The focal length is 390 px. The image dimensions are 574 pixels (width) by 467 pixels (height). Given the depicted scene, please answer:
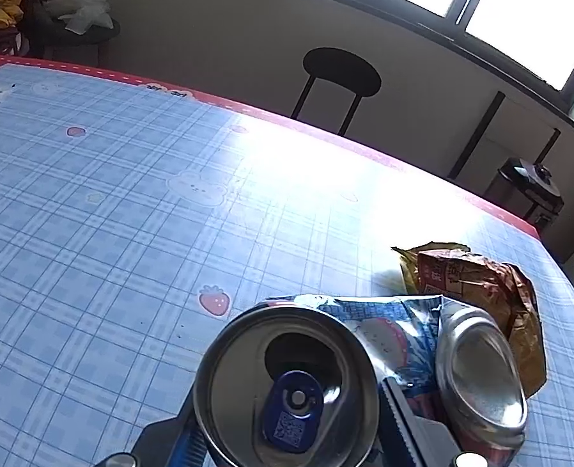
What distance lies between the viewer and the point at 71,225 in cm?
31.6

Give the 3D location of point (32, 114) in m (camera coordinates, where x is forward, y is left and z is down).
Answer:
(0.444, 0.345, -0.177)

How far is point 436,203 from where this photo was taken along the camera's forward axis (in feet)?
1.85

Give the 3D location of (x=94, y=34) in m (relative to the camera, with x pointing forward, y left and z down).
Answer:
(0.951, 0.555, -0.603)

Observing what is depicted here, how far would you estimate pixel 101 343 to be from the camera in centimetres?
24.2

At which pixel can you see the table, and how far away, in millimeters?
(52, 215), 318 millimeters

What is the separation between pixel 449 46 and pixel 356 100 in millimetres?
433

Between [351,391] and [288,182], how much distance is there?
390 millimetres

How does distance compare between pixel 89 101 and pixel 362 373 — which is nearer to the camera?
pixel 362 373

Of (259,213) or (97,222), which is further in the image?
(259,213)

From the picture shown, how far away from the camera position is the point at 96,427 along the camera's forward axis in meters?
0.20

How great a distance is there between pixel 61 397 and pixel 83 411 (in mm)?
18

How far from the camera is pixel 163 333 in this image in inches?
10.43

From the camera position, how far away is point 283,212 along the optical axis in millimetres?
421

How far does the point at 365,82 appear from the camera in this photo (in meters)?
1.11

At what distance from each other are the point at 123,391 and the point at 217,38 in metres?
1.25

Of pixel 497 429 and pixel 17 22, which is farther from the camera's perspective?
pixel 17 22

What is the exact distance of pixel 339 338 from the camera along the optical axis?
0.341 feet
